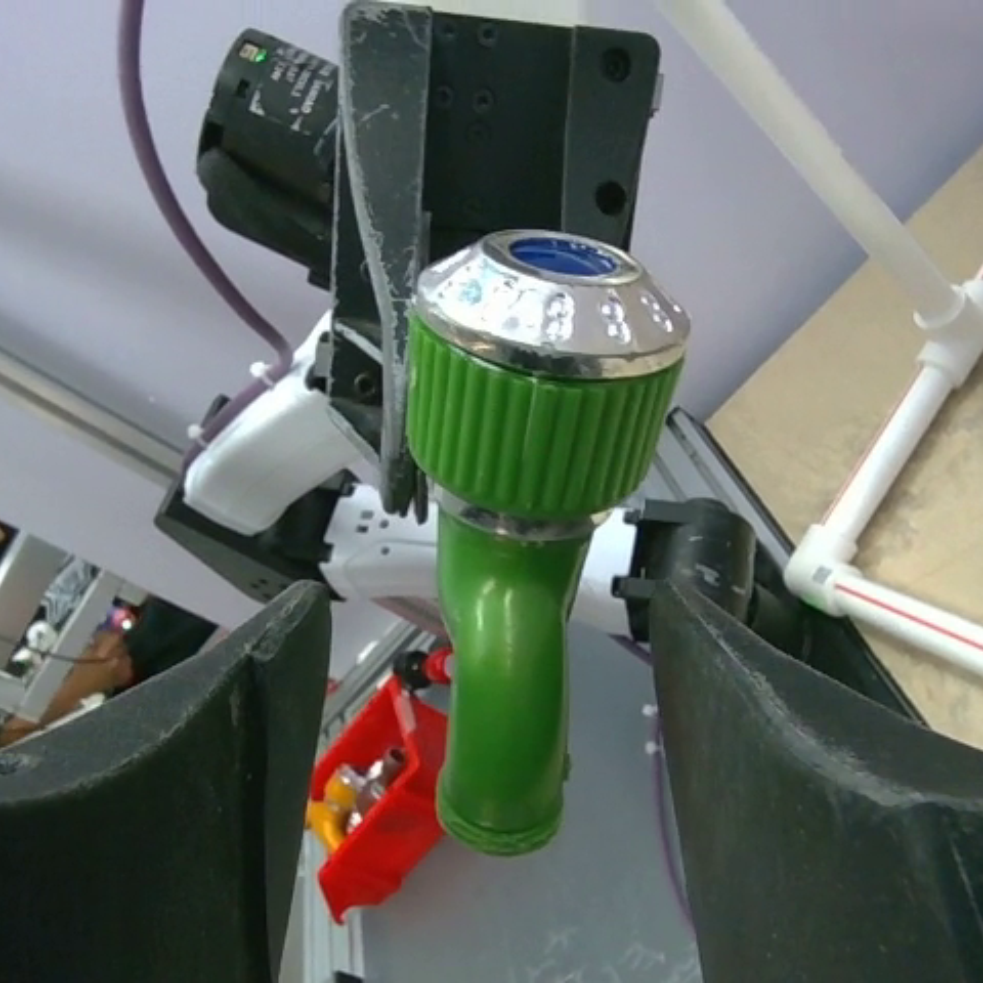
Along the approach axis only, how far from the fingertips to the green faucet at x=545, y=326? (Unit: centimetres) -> 0.5 centimetres
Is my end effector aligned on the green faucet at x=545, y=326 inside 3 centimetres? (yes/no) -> no
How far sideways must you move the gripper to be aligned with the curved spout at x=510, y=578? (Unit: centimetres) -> 0.3 centimetres right
